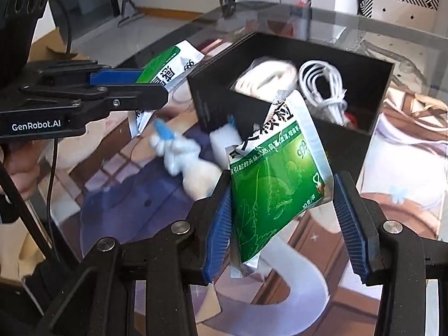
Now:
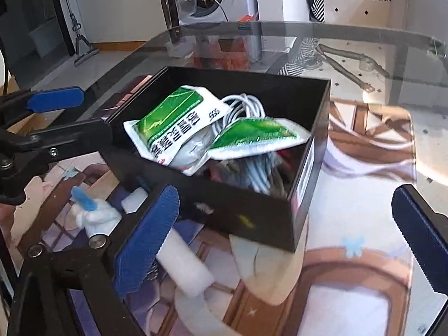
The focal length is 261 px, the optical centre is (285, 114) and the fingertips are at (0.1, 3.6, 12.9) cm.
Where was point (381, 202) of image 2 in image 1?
[422, 166]
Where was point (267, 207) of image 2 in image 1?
[346, 138]
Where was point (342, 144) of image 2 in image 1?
[392, 119]
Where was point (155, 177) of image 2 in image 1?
[242, 117]
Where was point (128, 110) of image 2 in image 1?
[223, 59]
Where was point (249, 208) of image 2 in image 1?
[327, 140]
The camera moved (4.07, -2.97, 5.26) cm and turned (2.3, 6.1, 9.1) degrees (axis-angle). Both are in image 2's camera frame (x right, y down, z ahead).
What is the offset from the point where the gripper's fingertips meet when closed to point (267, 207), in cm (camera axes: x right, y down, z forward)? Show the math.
Match in image 1: (346, 138)
Lens distortion: small
Corrected for the turn = (346, 138) rotated by (-2.3, -6.1, -9.1) degrees = (321, 140)
Disparity in y = 140 - 207 = -67 px
Pixels from centre = 140 - 114 = 26 px
Depth = (focal length * move down - pixels from centre * move ahead) / disparity = (261 * (-2.97) - 26 * 5.26) / (-67) = (-775.17 - 136.76) / (-67) = -911.93 / (-67) = 13.6 cm
Right of the camera ~ -1.0 cm
Down from the camera ~ 5.1 cm
From the fingertips = (right, down, depth) - fingertips = (-1.0, 5.1, 13.6) - (0.1, 3.6, 12.9) = (-1.1, 1.5, 0.7) cm
Between the fingers? maybe
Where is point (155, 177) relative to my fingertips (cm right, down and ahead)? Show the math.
Match in image 1: (242, 117)
Lens distortion: too large to triangulate
Depth ~ 16.3 cm
Right of the camera ~ -9.1 cm
Down from the camera ~ 4.4 cm
From the fingertips = (right, down, depth) - fingertips = (-9.1, 4.4, 16.3) - (0.1, 3.6, 12.9) = (-9.2, 0.8, 3.4) cm
Between the fingers? no
